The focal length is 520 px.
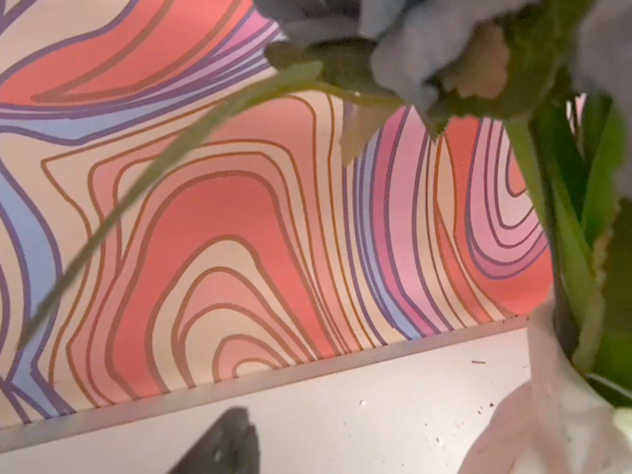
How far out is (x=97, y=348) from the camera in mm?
415

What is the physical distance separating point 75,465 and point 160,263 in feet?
0.380

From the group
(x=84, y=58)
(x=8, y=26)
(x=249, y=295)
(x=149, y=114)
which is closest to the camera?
(x=8, y=26)

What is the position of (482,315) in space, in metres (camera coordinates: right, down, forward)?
(0.189, 0.082, 0.581)

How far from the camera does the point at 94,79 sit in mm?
334

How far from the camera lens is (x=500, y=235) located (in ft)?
1.772

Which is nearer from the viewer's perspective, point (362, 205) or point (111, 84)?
point (111, 84)

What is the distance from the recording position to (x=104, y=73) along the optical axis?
33.4 centimetres

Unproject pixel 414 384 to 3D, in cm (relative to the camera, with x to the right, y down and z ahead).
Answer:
(8.9, 11.7, 47.0)

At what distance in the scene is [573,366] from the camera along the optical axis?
119 mm

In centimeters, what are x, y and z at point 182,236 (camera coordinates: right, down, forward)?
(-8.7, -0.4, 40.3)

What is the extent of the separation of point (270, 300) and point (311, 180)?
9.9cm

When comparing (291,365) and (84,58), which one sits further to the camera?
(291,365)

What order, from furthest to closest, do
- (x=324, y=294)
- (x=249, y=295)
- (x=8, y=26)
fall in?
(x=324, y=294) > (x=249, y=295) > (x=8, y=26)

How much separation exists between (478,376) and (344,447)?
0.150m

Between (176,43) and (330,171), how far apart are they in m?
0.144

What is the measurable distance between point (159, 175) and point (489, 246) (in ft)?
1.097

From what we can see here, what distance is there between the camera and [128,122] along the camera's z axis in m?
0.353

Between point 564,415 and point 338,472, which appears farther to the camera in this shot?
point 338,472

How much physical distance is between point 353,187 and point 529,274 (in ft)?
0.900

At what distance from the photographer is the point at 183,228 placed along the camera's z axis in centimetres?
40.0

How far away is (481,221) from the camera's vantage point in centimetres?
51.9

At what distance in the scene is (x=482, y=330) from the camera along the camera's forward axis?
57.1 cm
